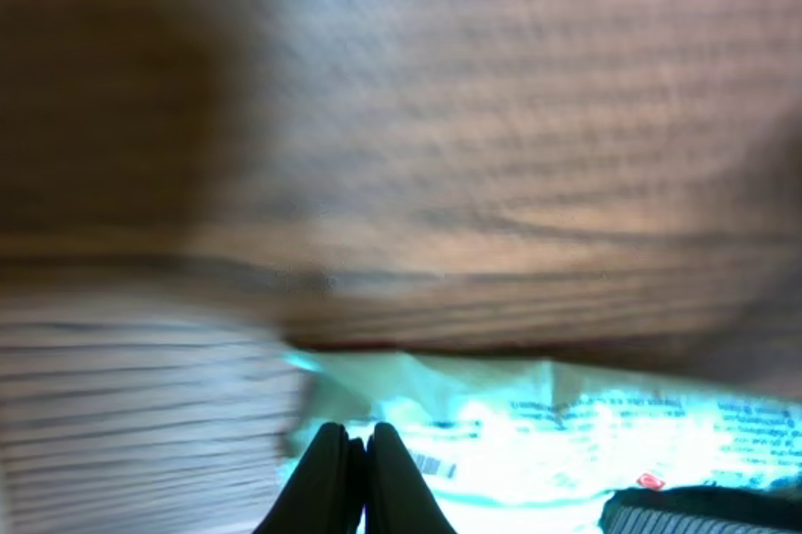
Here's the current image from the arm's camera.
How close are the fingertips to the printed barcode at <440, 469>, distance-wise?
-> 2.7 cm
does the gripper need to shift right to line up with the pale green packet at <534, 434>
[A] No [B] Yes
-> [B] Yes
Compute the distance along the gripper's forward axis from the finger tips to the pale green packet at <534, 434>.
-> 0.9 cm
